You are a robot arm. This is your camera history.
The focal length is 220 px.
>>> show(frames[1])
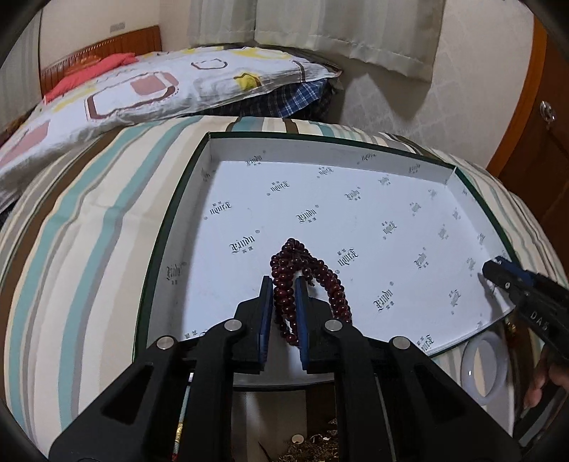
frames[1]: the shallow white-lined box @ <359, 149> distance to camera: 23 centimetres
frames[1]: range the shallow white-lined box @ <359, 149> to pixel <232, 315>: 21 centimetres
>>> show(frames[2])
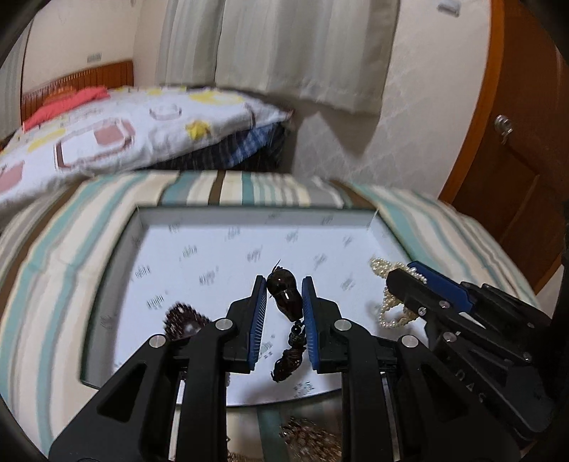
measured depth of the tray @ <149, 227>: 24 centimetres
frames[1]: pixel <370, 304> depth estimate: 14 centimetres
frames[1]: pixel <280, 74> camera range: 59 centimetres
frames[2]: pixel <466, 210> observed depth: 65 centimetres
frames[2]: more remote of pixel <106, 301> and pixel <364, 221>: Pixel <364, 221>
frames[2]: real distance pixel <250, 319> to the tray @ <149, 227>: 23 centimetres
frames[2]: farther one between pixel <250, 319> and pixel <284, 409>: Pixel <284, 409>
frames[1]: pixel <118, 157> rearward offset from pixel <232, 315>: 10 centimetres
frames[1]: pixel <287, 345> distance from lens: 11 centimetres
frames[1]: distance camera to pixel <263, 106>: 64 centimetres
